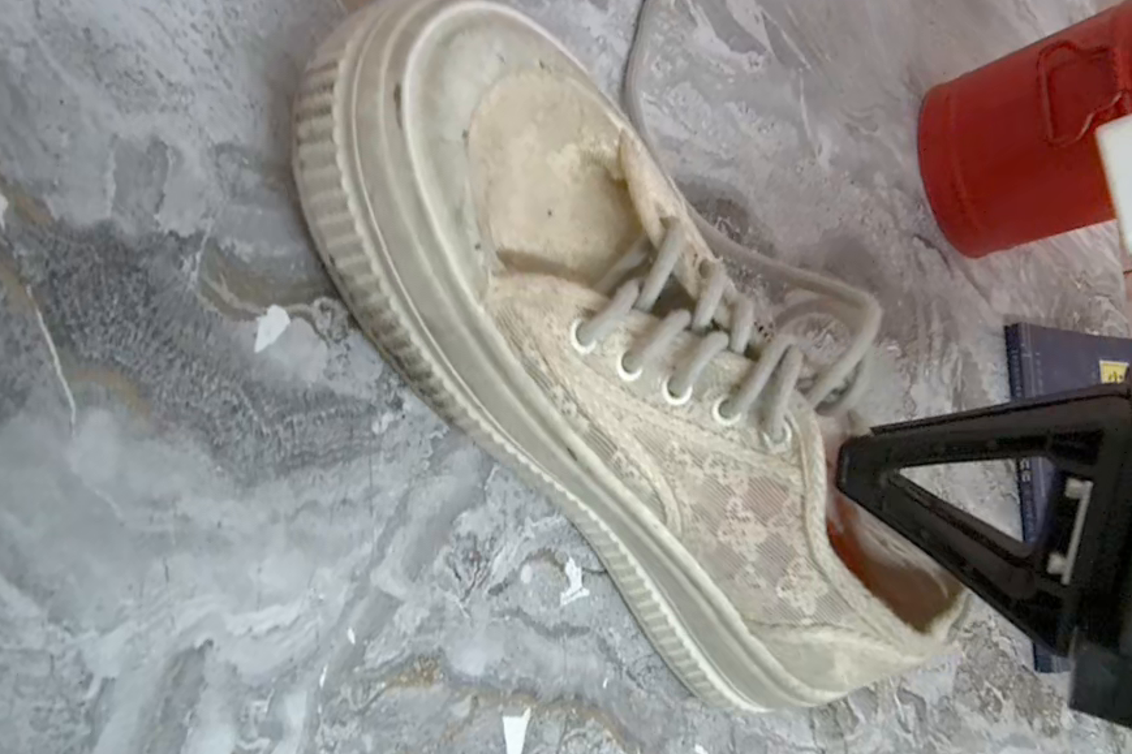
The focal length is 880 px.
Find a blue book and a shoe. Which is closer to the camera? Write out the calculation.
Blue book: at (1057, 358), depth: about 50.2 cm
Shoe: at (528, 266), depth: about 23.2 cm
Comparison: 23.2 < 50.2
Closer: shoe
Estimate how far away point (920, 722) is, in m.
0.396
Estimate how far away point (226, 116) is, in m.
0.224
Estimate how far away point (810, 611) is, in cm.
25.1
